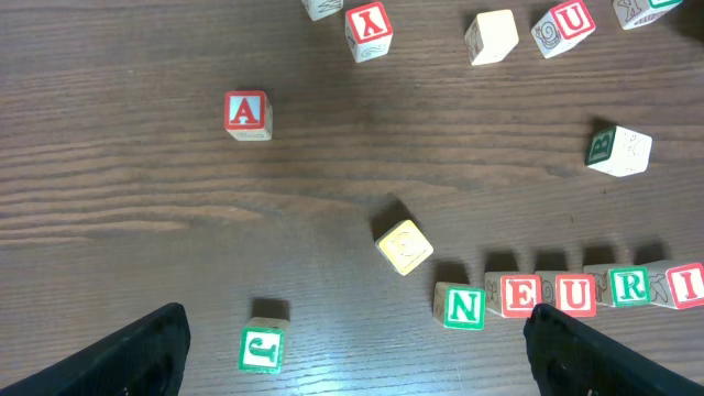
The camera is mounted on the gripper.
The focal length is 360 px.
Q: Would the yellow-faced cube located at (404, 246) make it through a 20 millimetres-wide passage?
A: No.
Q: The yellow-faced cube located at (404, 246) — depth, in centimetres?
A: 26.0 centimetres.
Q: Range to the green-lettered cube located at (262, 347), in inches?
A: 9.7 inches.
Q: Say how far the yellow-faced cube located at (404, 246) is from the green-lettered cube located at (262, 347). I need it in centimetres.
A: 12.2 centimetres.
